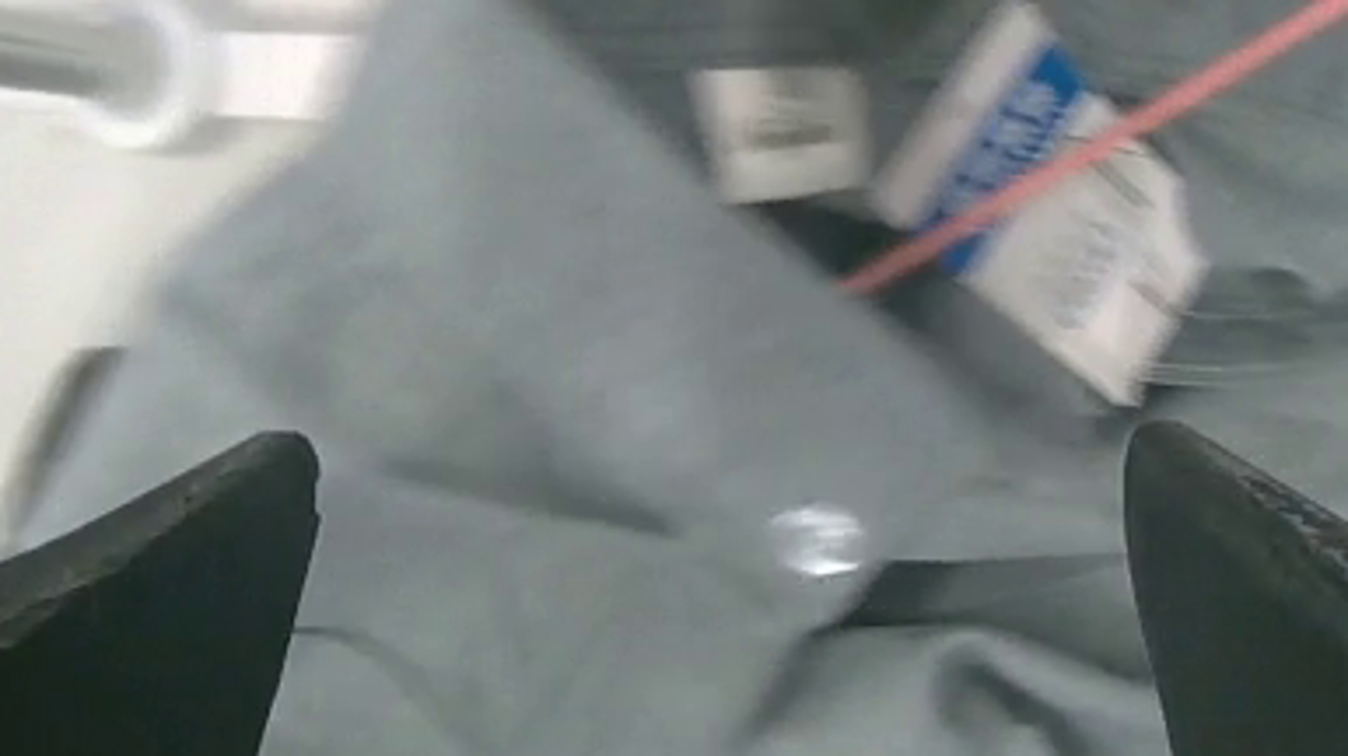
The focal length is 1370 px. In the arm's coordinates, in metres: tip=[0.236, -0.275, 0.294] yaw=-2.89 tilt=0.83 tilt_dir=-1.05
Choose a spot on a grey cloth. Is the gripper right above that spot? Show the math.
Grey cloth: at (723, 635)
Spot straight below the gripper: (940, 317)
Gap right in the picture ~ -0.050 m
Gap up in the picture ~ -0.076 m
Picture right, in the arm's axes = (cos(yaw), sin(yaw)) = (cos(-2.89), sin(-2.89)) = (-0.969, -0.249)
Picture up, in the arm's axes = (-sin(yaw), cos(yaw)) = (0.249, -0.969)
Move = gap right * picture right + gap up * picture up = -0.050 * (-0.969, -0.249) + (-0.076) * (0.249, -0.969) = (0.030, 0.086) m
Target = tip + move = (0.236, -0.275) + (0.030, 0.086) = (0.266, -0.189) m
Length of the move = sqrt(0.030**2 + 0.086**2) = 0.091 m
Lined up (within 0.02 m)? 0.091 >= 0.02, so no
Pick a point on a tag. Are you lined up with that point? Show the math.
Tag: at (1097, 267)
Spot straight below the gripper: (940, 317)
Gap right in the picture ~ 0.033 m
Gap up in the picture ~ 0.011 m
Picture right, in the arm's axes = (cos(yaw), sin(yaw)) = (cos(-2.89), sin(-2.89)) = (-0.969, -0.249)
Picture up, in the arm's axes = (-sin(yaw), cos(yaw)) = (0.249, -0.969)
Move = gap right * picture right + gap up * picture up = 0.033 * (-0.969, -0.249) + 0.011 * (0.249, -0.969) = (-0.029, -0.019) m
Target = tip + move = (0.236, -0.275) + (-0.029, -0.019) = (0.207, -0.294) m
Length of the move = sqrt((-0.029)**2 + (-0.019)**2) = 0.035 m
Lined up (within 0.02 m)? 0.035 >= 0.02, so no
